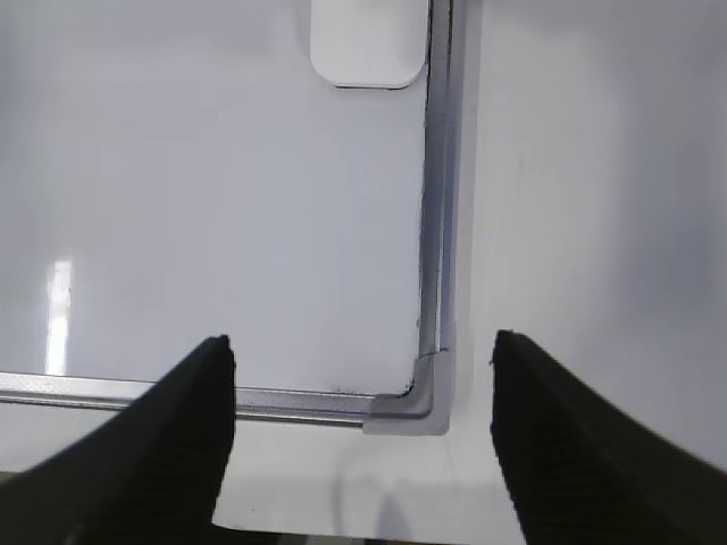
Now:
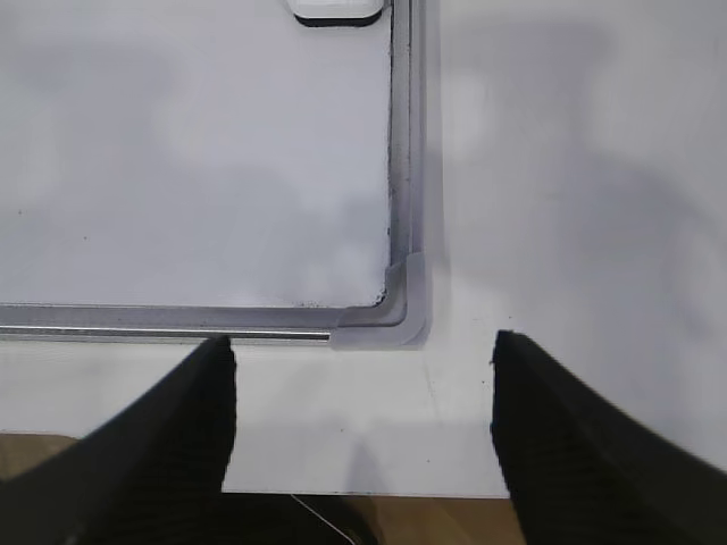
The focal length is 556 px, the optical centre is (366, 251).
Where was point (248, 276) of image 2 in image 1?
[290, 356]
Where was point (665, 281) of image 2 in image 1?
[669, 377]
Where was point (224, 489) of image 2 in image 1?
[280, 529]
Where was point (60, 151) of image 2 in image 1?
[105, 224]
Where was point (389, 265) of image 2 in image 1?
[417, 356]
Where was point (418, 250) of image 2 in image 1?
[444, 344]
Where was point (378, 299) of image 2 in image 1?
[407, 388]
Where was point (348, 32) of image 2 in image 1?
[381, 94]
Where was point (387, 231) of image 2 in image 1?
[417, 322]
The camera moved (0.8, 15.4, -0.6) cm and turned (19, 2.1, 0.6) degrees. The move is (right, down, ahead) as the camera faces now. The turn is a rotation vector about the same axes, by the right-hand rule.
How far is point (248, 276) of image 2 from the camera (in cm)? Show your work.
Same point in image 1: (290, 356)
Lens distortion: small
Corrected for the turn = (290, 356) rotated by (-19, -2.1, -0.6) degrees = (260, 571)
Shift in y = 571 − 276 = 295 px
Pixels from centre = 571 − 251 = 320 px
Depth = (focal length × move down − pixels from centre × move ahead) / shift = (556 × 15.4 − 320 × (-0.6)) / 295 = (8562.4 − (-192)) / 295 = 8754.4 / 295 = 29.7 cm
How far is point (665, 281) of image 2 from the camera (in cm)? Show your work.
Same point in image 1: (669, 377)
Lens distortion: small
Corrected for the turn = (669, 377) rotated by (-19, -2.1, -0.6) degrees = (687, 586)
Shift in y = 586 − 281 = 305 px
Pixels from centre = 586 − 251 = 335 px
Depth = (focal length × move down − pixels from centre × move ahead) / shift = (556 × 15.4 − 335 × (-0.6)) / 305 = (8562.4 − (-201)) / 305 = 8763.4 / 305 = 28.7 cm
